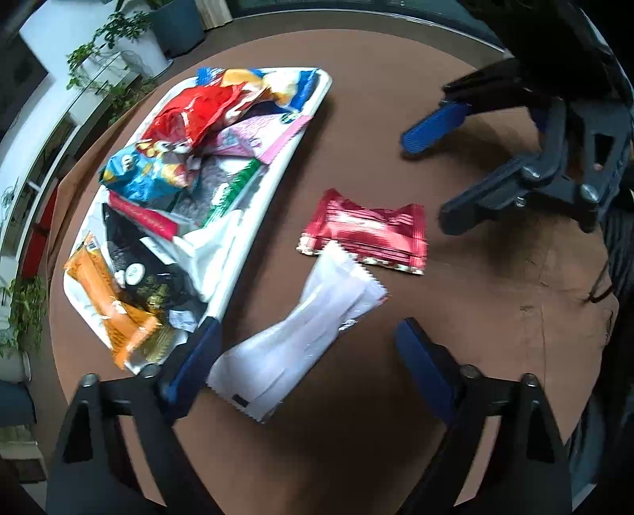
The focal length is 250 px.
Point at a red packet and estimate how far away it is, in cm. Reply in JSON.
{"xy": [388, 238], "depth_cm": 15.8}
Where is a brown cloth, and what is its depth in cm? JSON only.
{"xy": [500, 292], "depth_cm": 14.4}
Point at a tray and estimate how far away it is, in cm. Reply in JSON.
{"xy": [236, 251], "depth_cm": 15.0}
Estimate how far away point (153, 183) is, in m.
0.158
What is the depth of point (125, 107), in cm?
109.2
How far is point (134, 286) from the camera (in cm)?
13.7
